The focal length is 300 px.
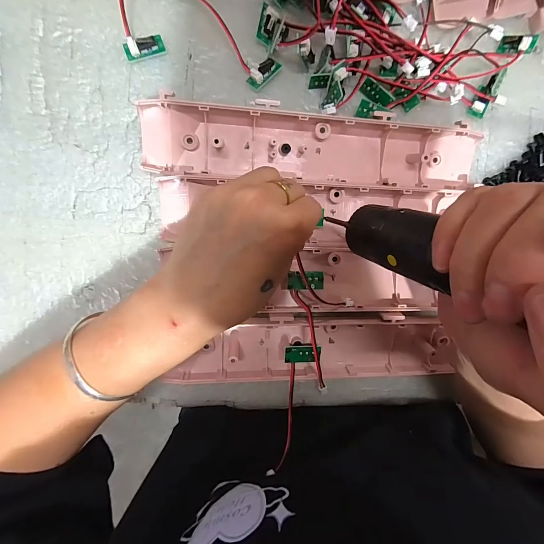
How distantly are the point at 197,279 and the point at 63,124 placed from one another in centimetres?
18.0

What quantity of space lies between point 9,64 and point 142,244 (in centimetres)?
16.0

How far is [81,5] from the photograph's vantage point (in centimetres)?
22.9

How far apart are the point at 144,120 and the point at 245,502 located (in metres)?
0.257

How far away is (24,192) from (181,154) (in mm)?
119

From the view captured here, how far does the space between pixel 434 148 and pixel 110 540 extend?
0.380 metres

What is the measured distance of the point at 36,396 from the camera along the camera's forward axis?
179mm

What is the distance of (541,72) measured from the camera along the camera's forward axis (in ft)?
0.875

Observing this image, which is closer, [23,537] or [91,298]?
[23,537]

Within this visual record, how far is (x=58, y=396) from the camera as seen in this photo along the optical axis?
177 millimetres

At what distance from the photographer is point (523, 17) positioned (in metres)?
0.262

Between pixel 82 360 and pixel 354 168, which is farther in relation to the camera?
pixel 354 168

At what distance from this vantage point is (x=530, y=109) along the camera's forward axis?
0.269 meters

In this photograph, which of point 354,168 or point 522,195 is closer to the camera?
point 522,195

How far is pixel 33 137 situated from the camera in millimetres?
234

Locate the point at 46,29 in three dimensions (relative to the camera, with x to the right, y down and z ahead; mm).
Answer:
(-166, -180, 229)

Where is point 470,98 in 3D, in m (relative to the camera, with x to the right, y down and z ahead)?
(0.180, -0.158, 0.259)

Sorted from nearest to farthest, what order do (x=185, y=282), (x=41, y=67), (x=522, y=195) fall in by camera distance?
(x=522, y=195), (x=185, y=282), (x=41, y=67)

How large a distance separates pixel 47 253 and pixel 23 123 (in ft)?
0.320

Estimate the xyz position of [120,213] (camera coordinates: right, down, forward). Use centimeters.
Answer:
(-11.8, -4.6, 24.4)

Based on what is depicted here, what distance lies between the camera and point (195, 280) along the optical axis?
0.540ft

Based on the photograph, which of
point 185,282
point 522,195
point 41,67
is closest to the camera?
point 522,195

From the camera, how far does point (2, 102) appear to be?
231 millimetres
